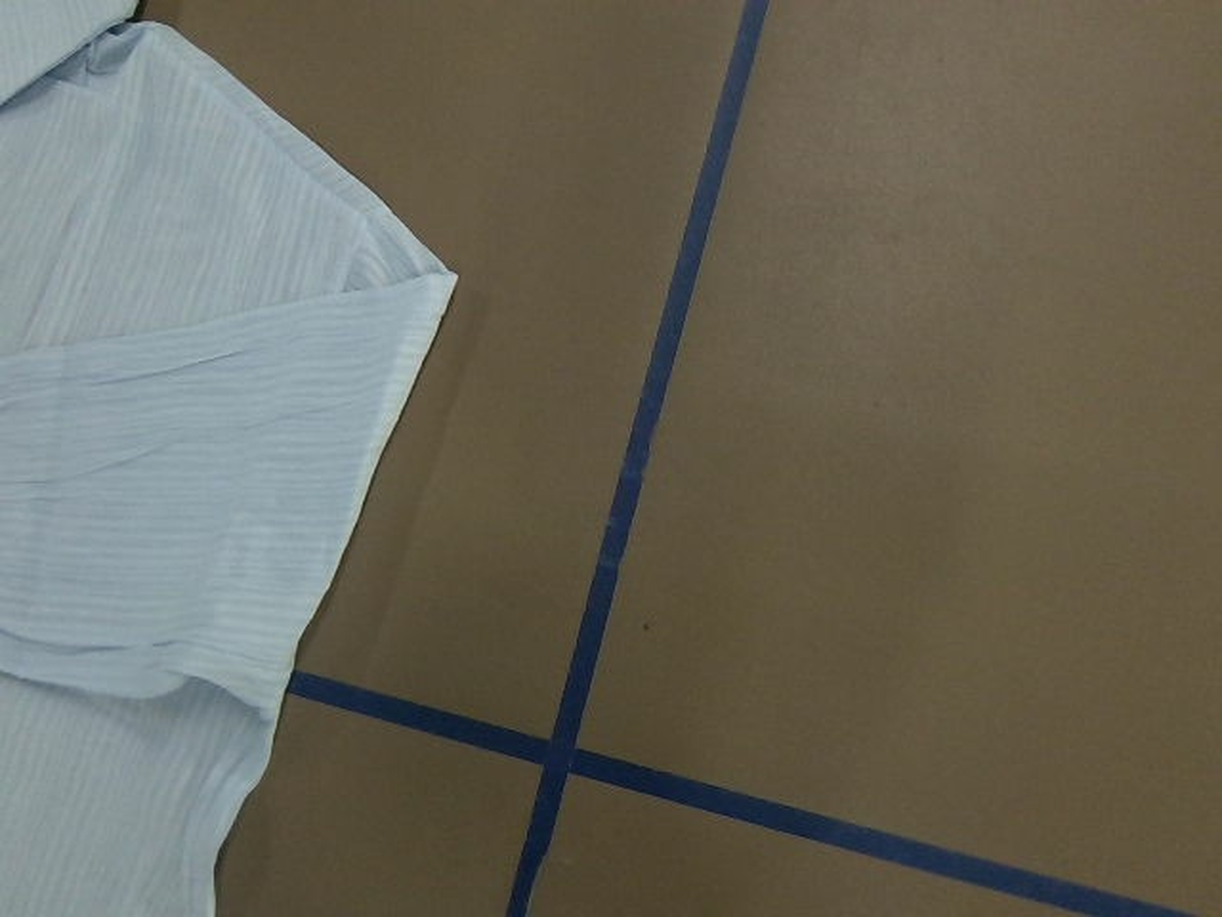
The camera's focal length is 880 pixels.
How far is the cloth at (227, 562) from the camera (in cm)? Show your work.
True size ≈ 33.1 cm
Edge pixels: (227, 75), (227, 833)
Apparent size = 833 - 75 = 758 px
Depth = focal length · true size / apparent size = 880 · 33.1 / 758 = 38.4 cm
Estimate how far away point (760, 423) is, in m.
0.363
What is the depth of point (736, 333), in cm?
37.0
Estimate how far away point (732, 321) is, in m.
0.371
